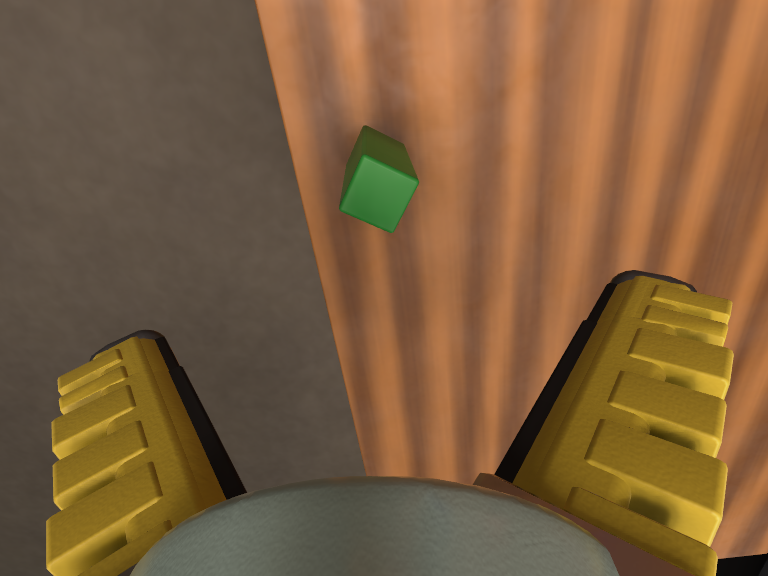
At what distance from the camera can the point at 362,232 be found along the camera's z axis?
1.008 feet

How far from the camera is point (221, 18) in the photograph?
969 mm

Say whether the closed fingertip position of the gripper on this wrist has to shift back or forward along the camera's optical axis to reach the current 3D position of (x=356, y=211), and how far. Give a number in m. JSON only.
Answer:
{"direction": "forward", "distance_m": 0.089}

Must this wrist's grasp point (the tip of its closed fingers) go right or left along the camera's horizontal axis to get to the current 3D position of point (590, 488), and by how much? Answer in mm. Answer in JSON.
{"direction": "right", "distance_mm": 28}

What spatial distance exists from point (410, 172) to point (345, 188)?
0.108 feet

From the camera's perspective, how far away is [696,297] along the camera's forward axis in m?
0.089

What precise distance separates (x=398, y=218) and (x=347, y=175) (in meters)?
0.045

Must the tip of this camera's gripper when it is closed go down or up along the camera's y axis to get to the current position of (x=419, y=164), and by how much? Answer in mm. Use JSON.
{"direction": "up", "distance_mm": 99}

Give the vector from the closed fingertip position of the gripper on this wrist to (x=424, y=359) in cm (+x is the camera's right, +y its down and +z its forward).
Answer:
(3.5, 4.5, 24.9)

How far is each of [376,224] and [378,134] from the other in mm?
81

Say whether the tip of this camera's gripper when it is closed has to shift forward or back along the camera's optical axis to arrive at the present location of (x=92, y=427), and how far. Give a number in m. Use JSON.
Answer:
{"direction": "back", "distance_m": 0.035}

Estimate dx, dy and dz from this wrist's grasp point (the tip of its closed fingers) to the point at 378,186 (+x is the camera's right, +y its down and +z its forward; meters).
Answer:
(-0.003, -0.064, 0.083)

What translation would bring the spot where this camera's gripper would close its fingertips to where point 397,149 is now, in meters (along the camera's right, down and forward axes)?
(0.008, -0.096, 0.129)

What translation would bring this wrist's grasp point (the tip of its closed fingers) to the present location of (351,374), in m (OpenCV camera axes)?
(-0.028, 0.059, 0.254)

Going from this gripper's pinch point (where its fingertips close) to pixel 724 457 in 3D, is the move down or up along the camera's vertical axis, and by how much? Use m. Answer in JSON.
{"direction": "down", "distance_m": 0.160}

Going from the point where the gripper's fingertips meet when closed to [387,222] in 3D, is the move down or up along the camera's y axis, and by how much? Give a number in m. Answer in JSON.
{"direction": "up", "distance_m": 0.049}

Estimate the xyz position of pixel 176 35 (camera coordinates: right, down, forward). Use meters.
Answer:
(-0.478, -0.582, 0.982)

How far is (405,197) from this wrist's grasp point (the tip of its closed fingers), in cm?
10.5

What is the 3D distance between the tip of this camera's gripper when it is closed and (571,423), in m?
0.059

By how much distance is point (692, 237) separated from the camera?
12.56 inches
